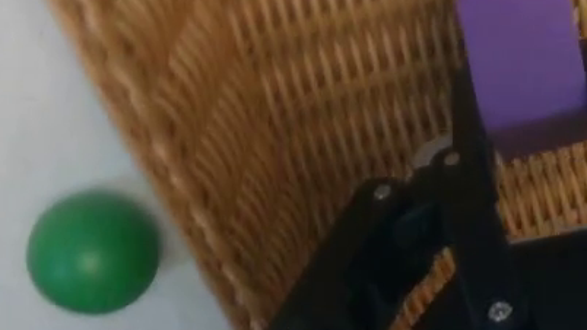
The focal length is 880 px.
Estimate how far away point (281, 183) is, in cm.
31.2
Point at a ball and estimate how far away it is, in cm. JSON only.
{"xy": [92, 253], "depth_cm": 30.6}
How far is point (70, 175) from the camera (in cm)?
32.9
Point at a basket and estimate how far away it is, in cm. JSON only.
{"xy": [305, 50], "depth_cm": 29.6}
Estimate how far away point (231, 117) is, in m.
0.283
